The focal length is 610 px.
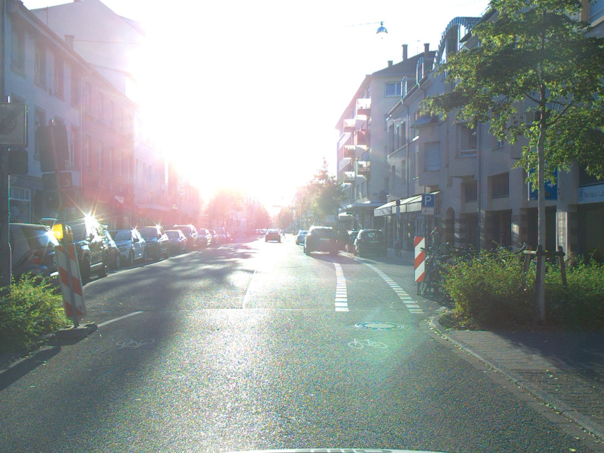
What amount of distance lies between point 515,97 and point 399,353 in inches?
171

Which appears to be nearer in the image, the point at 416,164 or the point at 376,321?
the point at 376,321

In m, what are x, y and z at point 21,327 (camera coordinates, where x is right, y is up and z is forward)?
(-3.63, -1.25, 7.95)

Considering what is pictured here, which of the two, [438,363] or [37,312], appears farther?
[37,312]

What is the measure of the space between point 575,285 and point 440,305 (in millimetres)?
2899

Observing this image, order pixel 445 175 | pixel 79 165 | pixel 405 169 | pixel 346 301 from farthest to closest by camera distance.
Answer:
pixel 405 169
pixel 445 175
pixel 79 165
pixel 346 301

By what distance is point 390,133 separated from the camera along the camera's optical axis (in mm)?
52168

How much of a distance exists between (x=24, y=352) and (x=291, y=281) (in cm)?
995

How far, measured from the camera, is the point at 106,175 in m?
37.4

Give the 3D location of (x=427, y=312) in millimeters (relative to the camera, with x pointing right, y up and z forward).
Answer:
(2328, -1521, 11277)

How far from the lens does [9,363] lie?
23.3 ft

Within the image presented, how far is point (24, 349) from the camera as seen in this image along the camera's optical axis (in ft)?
25.1

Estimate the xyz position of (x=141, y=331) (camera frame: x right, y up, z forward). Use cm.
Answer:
(-241, -151, 924)

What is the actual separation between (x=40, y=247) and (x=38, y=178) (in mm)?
16412

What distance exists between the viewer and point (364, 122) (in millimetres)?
65916

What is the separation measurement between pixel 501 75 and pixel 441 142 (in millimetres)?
27715

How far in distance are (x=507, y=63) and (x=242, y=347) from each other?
5.21 metres

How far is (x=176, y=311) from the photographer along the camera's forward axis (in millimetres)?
11183

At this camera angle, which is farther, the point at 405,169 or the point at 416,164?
the point at 405,169

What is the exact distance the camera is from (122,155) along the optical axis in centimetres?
4151

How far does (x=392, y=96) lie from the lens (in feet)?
202

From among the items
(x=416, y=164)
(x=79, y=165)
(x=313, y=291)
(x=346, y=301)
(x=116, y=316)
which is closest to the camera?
(x=116, y=316)

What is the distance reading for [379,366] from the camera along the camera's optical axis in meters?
6.81
